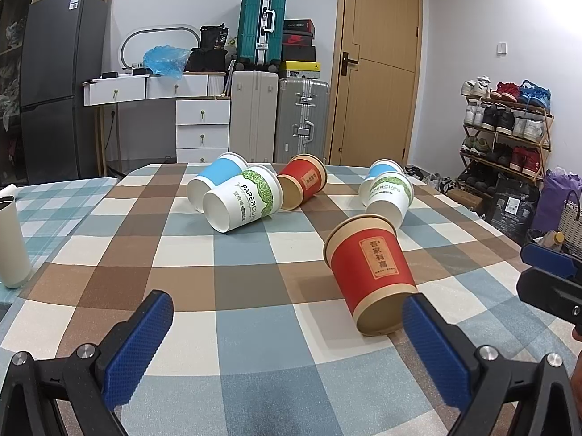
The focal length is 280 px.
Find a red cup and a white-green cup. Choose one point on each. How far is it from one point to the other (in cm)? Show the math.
Red cup: at (372, 274), depth ≈ 19.2 cm
White-green cup: at (388, 197), depth ≈ 34.6 cm
Gap in the image plane ≈ 9.8 cm
Depth gap = 34.6 − 19.2 = 15.4 cm
Distance = √(gap in the image plane² + depth gap²) = √(9.8² + 15.4²) = 18.3 cm
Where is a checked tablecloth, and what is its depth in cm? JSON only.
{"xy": [248, 356], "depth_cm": 17.6}
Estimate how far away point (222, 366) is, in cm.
16.6
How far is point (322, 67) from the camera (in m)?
2.23
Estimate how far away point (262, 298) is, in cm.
23.6
